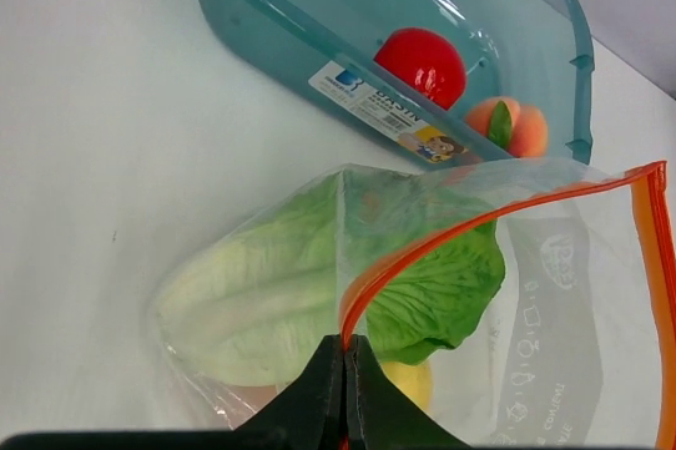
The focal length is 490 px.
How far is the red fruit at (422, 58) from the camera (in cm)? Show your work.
Physical size ~ 6.6 cm
Edges: (391, 37), (464, 87)
Apparent size = sqrt((464 - 391)**2 + (87 - 37)**2) = 88 px
Depth = focal length * physical size / apparent size = 490 * 6.6 / 88 = 36.8 cm
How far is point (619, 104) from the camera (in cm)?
64.8
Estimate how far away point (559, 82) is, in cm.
46.1
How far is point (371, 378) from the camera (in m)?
0.109
